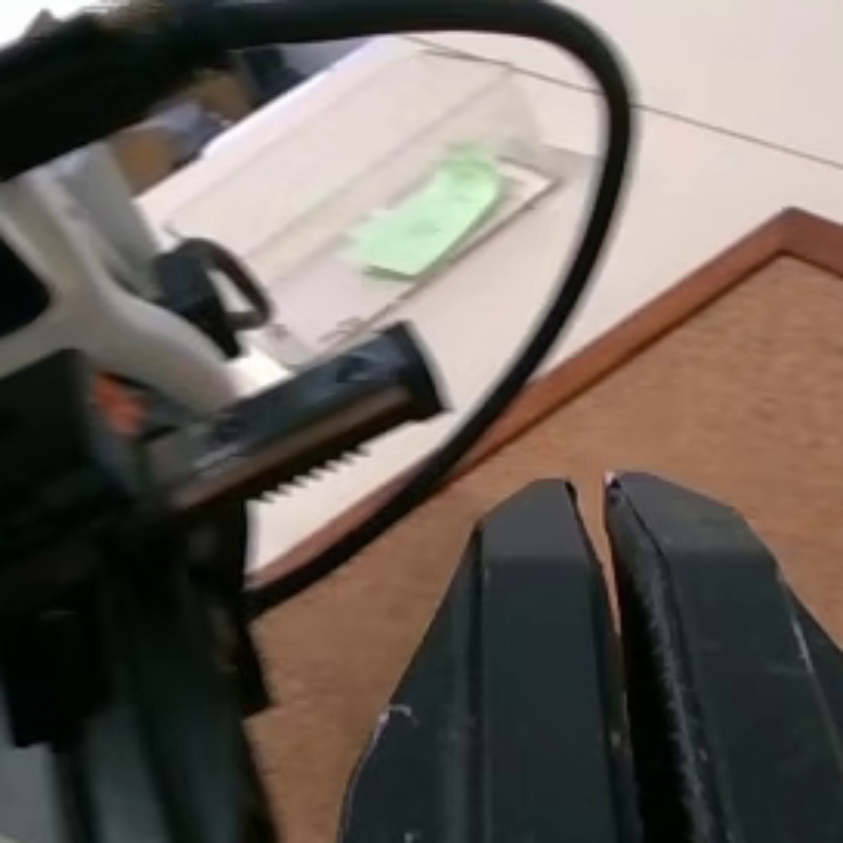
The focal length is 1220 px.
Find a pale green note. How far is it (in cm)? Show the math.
Position in the image: (412, 236)
Opposite edges: (367, 269), (494, 166)
Apparent span = √((494 − 367)² + (269 − 166)²) = 164 px
Real span ≈ 7.0 cm
Distance from the camera = focal length × real span ÷ apparent span = 1220 × 7.0 ÷ 164 = 52.1 cm
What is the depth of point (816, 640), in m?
0.07
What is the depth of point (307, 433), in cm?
17.4
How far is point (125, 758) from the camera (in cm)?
13.8
